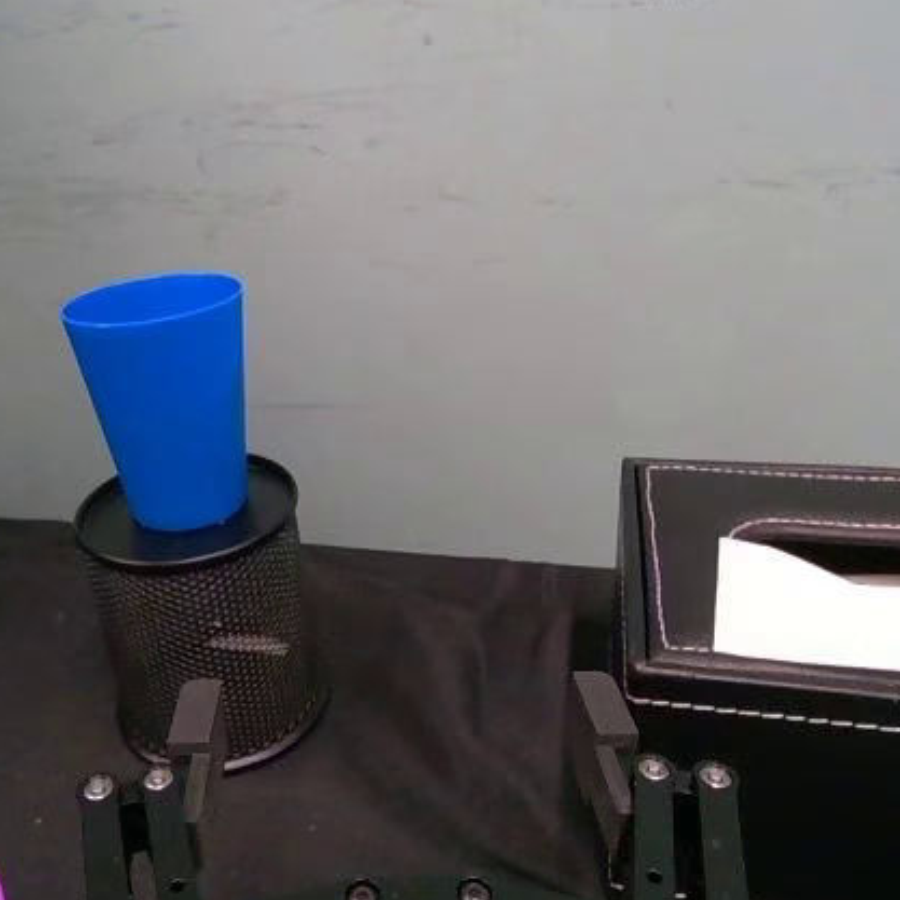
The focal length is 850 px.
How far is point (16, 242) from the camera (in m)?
0.783
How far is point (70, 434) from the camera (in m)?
0.863
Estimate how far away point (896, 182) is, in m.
0.582
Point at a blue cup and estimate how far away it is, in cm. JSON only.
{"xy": [154, 339], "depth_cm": 26.7}
